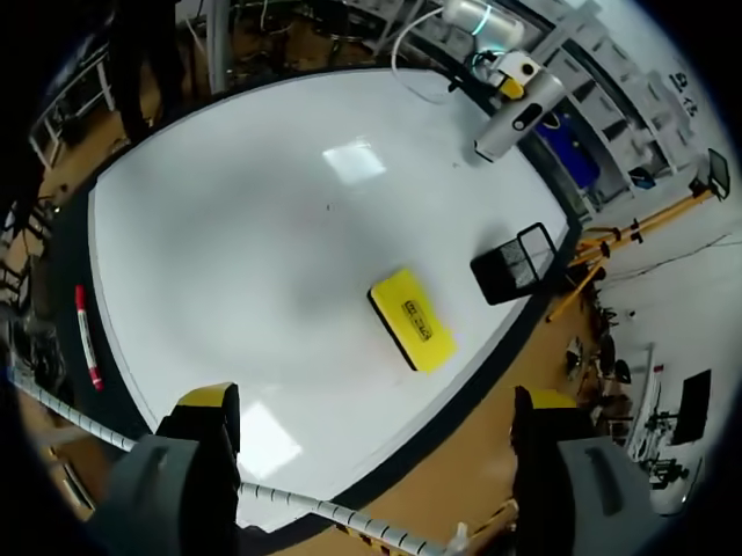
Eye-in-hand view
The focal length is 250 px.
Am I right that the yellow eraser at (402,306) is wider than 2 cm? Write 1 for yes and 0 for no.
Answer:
1
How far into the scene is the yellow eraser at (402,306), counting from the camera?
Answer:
~25.2 cm
